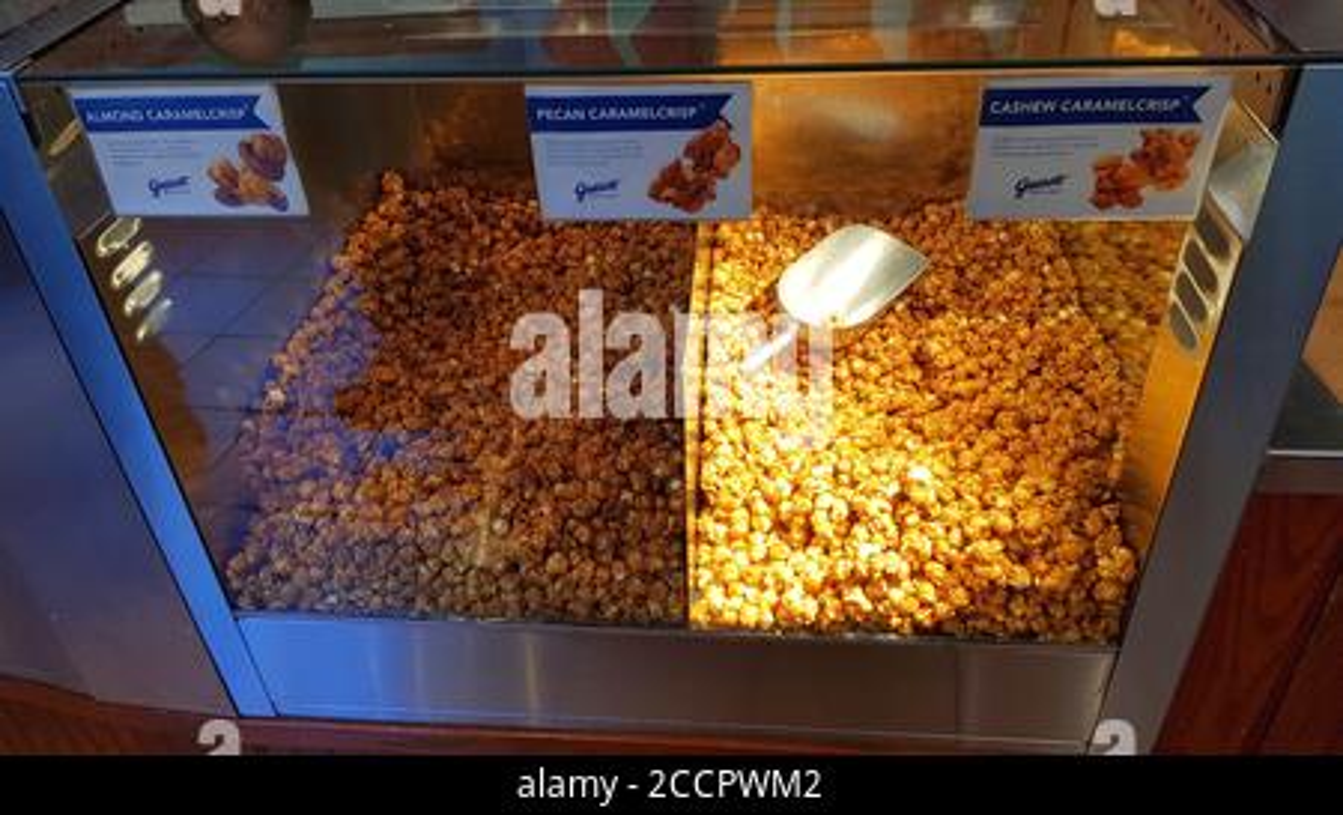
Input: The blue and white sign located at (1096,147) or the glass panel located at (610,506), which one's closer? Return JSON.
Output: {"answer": "blue and white sign"}
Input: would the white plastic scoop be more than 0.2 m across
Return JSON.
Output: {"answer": false}
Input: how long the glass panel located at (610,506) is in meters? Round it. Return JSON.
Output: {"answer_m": 1.0}
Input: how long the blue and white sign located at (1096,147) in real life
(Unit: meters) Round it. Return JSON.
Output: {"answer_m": 0.2}
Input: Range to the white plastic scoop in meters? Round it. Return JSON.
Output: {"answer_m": 1.5}
